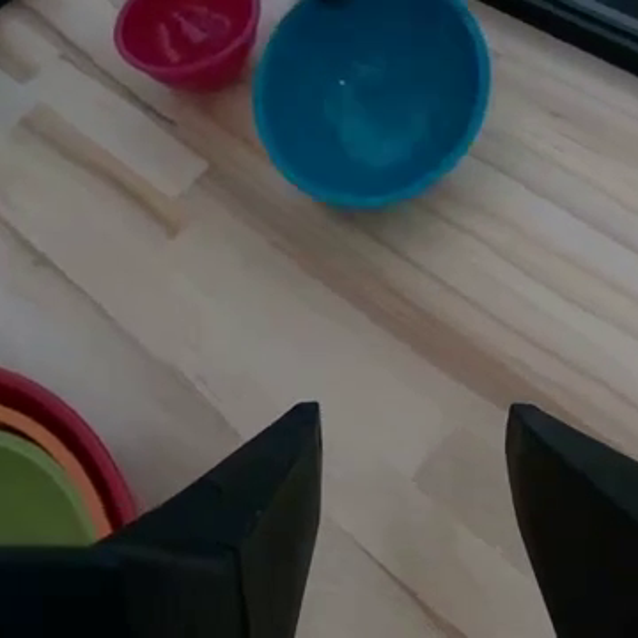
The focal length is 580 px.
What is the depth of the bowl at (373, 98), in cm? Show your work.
Actual span ≈ 15.7 cm
Edge pixels: (254, 104), (488, 104)
Apparent span = 488 − 254 = 234 px
Depth = focal length × actual span / apparent span = 580 × 15.7 / 234 = 38.9 cm
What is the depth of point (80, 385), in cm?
39.6
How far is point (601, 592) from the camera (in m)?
0.07
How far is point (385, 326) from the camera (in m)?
0.38
